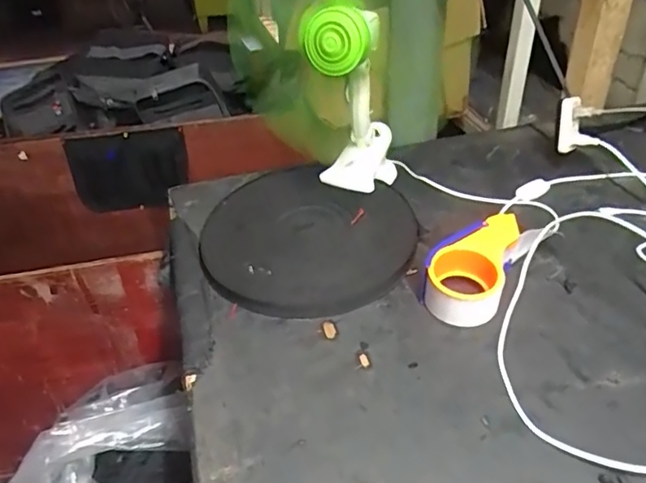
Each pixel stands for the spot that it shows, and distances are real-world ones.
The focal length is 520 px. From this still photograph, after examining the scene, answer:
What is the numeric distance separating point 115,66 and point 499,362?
4.932 feet

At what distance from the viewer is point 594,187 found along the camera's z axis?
801mm

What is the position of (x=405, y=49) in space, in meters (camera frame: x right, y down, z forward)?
(0.179, -0.416, 1.134)

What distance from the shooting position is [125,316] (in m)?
1.025

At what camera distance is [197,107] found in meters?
1.423

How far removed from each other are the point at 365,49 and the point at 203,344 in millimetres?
381

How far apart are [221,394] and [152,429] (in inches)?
16.56

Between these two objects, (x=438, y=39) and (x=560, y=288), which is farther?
(x=438, y=39)

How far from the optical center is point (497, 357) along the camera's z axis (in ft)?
1.793

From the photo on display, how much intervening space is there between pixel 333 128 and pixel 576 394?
1024 millimetres

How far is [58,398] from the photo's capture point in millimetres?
1120

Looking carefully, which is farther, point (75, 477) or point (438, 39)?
point (438, 39)

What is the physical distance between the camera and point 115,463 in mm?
890

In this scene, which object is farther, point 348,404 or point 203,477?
point 348,404

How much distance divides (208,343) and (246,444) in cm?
13.7

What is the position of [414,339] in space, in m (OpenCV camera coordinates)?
(0.098, 0.106, 0.572)

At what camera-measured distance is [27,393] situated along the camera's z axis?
1091 millimetres

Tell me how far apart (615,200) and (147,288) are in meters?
0.816

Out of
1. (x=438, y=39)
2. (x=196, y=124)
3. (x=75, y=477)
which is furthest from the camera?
(x=196, y=124)

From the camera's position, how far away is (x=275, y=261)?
0.654 m

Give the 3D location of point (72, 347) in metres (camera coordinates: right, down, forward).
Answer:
(-0.502, 0.213, 1.042)

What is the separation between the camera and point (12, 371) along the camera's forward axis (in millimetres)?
1047

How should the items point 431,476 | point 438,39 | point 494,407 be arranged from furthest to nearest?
1. point 438,39
2. point 494,407
3. point 431,476
